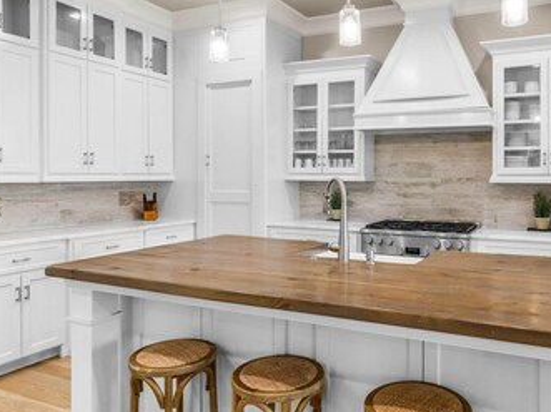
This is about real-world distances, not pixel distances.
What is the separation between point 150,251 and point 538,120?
3.02m

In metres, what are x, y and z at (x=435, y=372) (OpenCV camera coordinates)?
(0.58, 0.60, 1.72)

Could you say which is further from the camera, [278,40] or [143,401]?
[278,40]

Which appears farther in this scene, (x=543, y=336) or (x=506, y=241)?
(x=506, y=241)

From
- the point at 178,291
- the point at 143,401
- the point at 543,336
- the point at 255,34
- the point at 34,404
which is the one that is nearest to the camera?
the point at 543,336

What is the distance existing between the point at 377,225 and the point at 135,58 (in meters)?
2.71

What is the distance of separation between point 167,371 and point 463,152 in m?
3.25

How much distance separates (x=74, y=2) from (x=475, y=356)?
4026 millimetres

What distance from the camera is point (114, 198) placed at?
504 centimetres

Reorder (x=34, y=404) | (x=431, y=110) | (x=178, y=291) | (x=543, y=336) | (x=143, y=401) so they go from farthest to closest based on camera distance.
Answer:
1. (x=431, y=110)
2. (x=34, y=404)
3. (x=143, y=401)
4. (x=178, y=291)
5. (x=543, y=336)

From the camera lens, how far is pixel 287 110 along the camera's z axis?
4.81m

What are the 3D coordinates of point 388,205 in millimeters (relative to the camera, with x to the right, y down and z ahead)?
(1091, -11, 4571)

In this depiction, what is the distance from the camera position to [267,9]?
4408 millimetres

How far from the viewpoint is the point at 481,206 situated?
4.12 metres

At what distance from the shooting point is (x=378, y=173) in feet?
15.2

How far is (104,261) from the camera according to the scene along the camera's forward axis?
2472mm

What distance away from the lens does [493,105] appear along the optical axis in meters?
3.78

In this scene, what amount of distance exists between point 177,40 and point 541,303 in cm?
449

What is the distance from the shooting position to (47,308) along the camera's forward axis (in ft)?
12.7

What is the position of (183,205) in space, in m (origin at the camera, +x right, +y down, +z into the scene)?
(-0.88, -0.02, 5.10)

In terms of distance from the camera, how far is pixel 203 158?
4.93 m

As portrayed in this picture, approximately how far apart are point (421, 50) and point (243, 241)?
7.51ft

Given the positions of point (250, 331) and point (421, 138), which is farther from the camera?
point (421, 138)
